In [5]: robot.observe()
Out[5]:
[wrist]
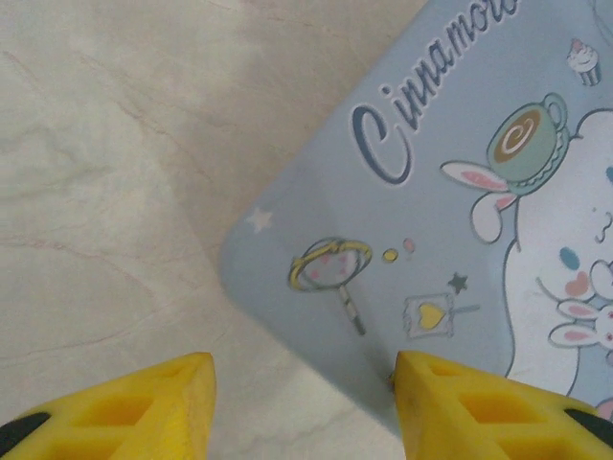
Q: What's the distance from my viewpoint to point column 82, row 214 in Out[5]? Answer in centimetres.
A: Maybe 15.1 centimetres.
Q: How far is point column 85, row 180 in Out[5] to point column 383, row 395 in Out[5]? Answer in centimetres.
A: It comes to 13.8 centimetres.
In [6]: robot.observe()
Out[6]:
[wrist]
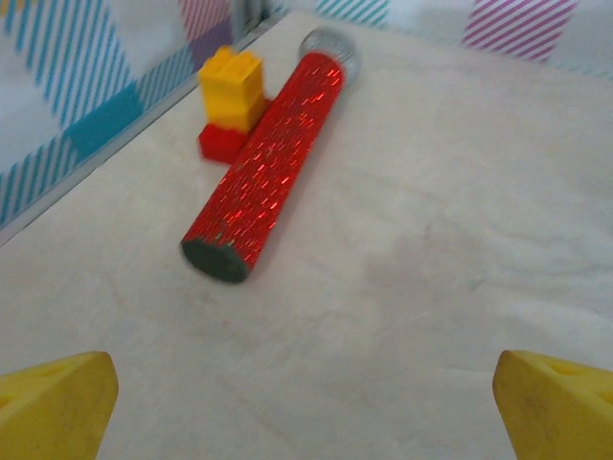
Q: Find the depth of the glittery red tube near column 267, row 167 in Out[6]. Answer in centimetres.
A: 21.4 centimetres or so.
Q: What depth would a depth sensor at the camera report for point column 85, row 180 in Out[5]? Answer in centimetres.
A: Roughly 15.3 centimetres.
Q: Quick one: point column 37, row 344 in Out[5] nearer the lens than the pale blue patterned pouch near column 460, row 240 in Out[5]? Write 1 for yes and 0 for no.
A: 0
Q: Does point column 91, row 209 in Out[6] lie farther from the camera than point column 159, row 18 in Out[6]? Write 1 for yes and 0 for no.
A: 0
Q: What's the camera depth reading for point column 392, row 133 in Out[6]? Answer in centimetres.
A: Approximately 28.9 centimetres.
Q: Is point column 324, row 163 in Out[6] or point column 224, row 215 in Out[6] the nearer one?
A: Point column 224, row 215 in Out[6] is closer.
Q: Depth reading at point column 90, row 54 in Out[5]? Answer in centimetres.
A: Roughly 16.0 centimetres from the viewpoint.
